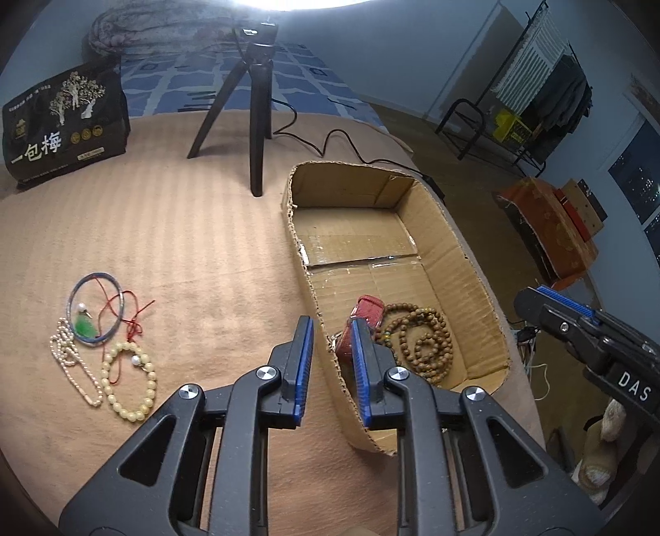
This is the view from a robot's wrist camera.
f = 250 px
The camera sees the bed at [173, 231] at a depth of 223 mm.
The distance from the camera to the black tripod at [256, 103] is 229 mm.
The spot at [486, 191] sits 1376 mm from the camera.
